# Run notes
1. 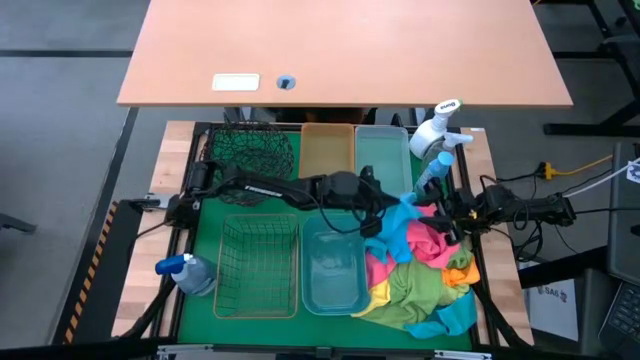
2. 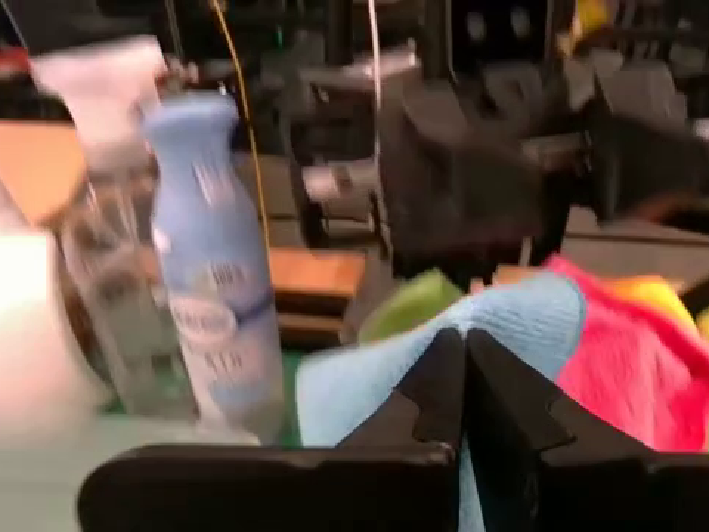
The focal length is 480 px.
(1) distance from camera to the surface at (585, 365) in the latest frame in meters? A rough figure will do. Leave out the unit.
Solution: 0.19
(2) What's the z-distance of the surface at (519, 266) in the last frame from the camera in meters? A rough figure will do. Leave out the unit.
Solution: 0.34
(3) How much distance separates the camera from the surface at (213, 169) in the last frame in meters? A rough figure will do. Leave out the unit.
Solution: 0.24
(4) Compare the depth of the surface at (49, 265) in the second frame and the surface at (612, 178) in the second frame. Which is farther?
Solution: surface at (49, 265) in the second frame
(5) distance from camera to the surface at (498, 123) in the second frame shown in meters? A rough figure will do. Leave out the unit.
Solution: 0.17
